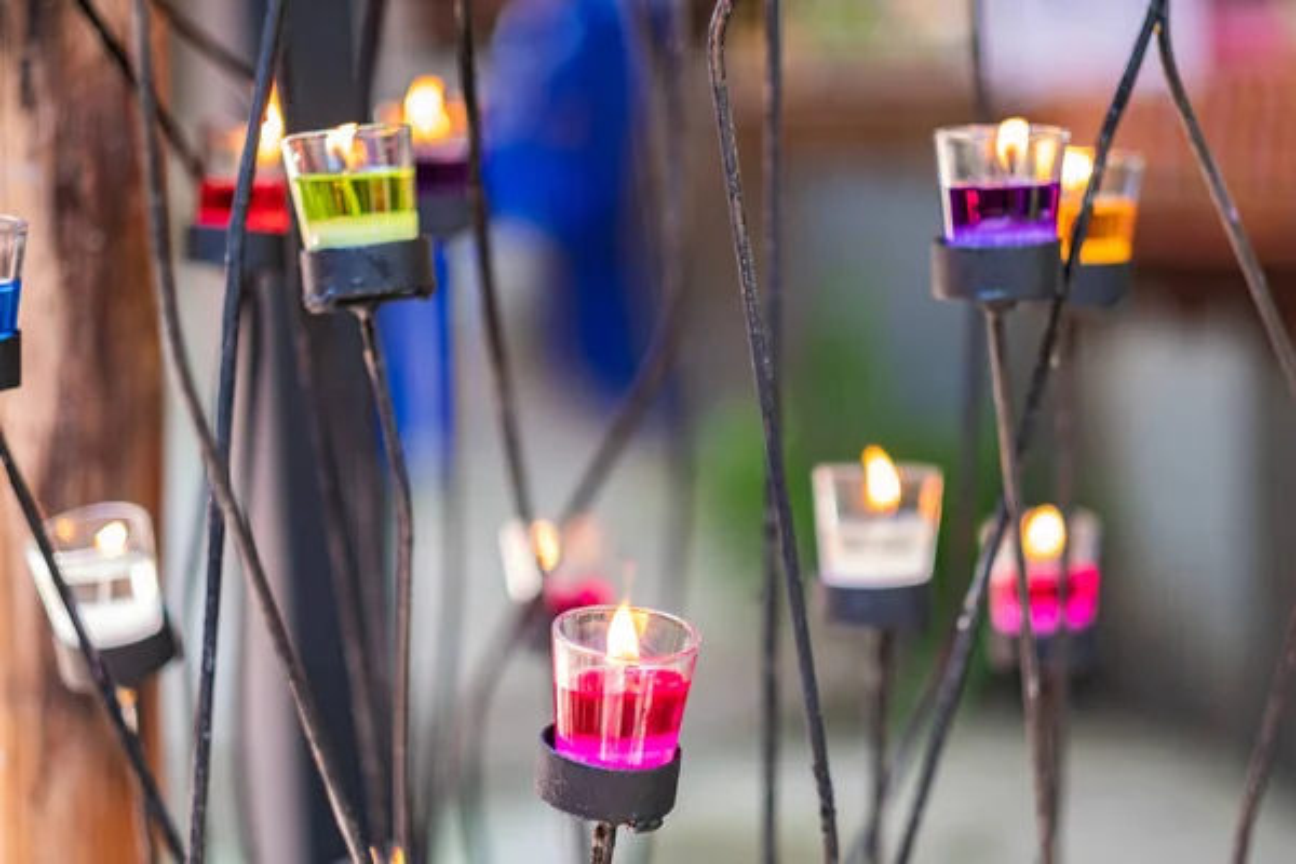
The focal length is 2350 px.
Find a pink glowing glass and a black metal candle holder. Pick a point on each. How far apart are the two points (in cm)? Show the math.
Pink glowing glass: at (621, 690), depth: about 85.4 cm
Black metal candle holder: at (605, 789), depth: about 84.8 cm
Difference across the image: about 3.6 cm
Depth difference = 85.4 - 84.8 = 0.6 cm
Distance = sqrt(difference across the image^2 + depth difference^2) = sqrt(3.6^2 + 0.6^2) = 3.6 cm
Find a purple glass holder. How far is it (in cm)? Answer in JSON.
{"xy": [996, 273], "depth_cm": 92.1}
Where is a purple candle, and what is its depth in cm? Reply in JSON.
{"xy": [1001, 182], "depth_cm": 94.6}
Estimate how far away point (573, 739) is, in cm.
86.7
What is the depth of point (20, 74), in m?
1.239
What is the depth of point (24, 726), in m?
1.300
